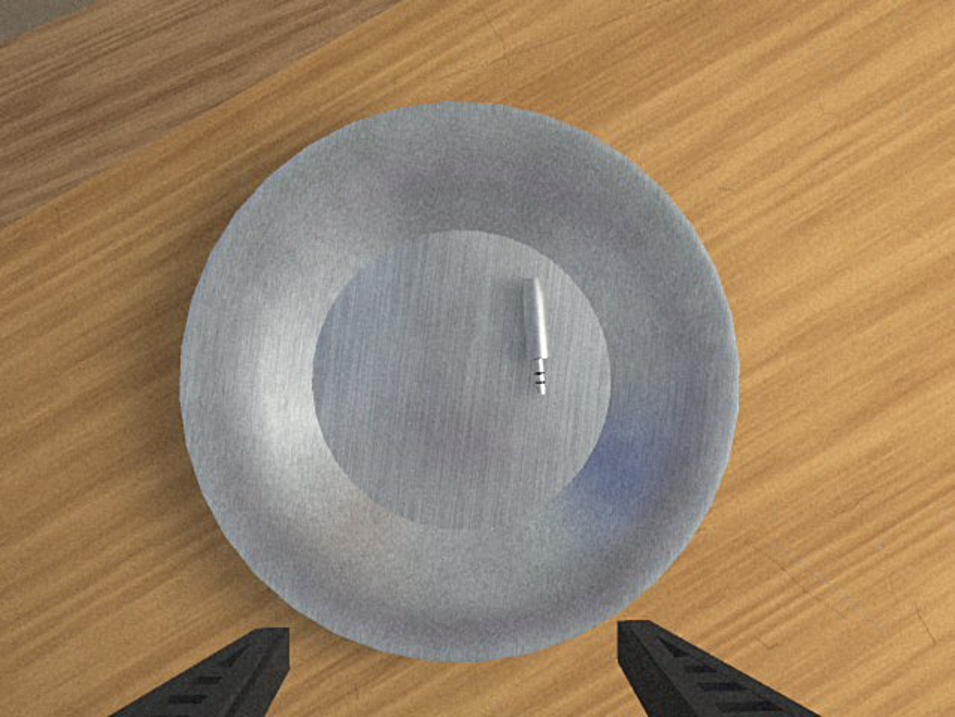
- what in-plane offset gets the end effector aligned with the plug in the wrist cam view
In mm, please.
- Right: 31 mm, up: 63 mm.
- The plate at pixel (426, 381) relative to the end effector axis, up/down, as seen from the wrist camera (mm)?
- Up: 43 mm.
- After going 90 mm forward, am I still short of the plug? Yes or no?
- Yes.
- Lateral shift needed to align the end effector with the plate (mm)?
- Left: 11 mm.
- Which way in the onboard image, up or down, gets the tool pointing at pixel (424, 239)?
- Up.
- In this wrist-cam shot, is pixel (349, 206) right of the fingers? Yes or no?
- No.
